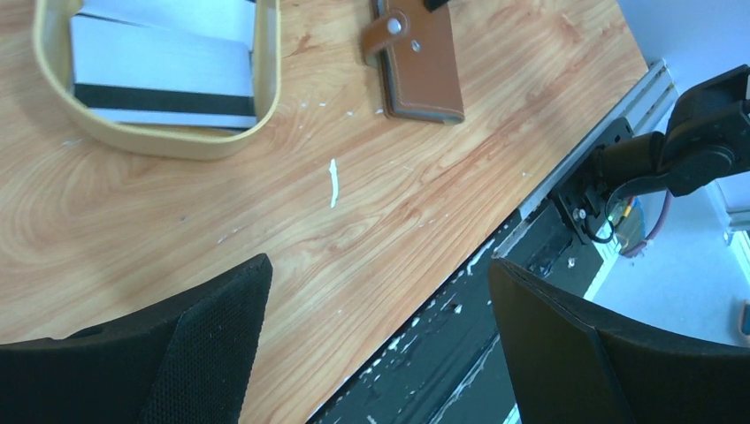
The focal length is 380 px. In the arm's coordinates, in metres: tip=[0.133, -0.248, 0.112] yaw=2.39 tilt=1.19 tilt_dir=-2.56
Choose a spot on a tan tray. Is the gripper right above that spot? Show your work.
Tan tray: pixel (175, 141)
Where the gripper would land: (294, 279)
Gap right in the image: about -0.077 m
Gap up in the image: about 0.057 m
Image right, in the arm's axes = (cos(yaw), sin(yaw)) = (cos(2.39), sin(2.39)) = (-0.731, 0.683)
Image up, in the arm's axes = (-sin(yaw), cos(yaw)) = (-0.683, -0.731)
Move = gap right * image right + gap up * image up = -0.077 * (-0.731, 0.683) + 0.057 * (-0.683, -0.731) = (0.017, -0.094) m
New position = tip + move = (0.133, -0.248) + (0.017, -0.094) = (0.150, -0.342) m
Length of the move = sqrt(0.017^2 + (-0.094)^2) = 0.096 m
Lined up (within 0.02 m)? 0.096 >= 0.02, so no
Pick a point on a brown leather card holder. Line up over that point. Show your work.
Brown leather card holder: pixel (407, 37)
Where the gripper would land: (294, 279)
Gap right in the image: about 0.061 m
Gap up in the image: about 0.180 m
Image right, in the arm's axes = (cos(yaw), sin(yaw)) = (cos(2.39), sin(2.39)) = (-0.731, 0.683)
Image up, in the arm's axes = (-sin(yaw), cos(yaw)) = (-0.683, -0.731)
Move = gap right * image right + gap up * image up = 0.061 * (-0.731, 0.683) + 0.180 * (-0.683, -0.731) = (-0.168, -0.090) m
New position = tip + move = (0.133, -0.248) + (-0.168, -0.090) = (-0.035, -0.338) m
Length of the move = sqrt((-0.168)^2 + (-0.090)^2) = 0.191 m
Lined up before the move (within 0.02 m)? 0.191 >= 0.02, so no
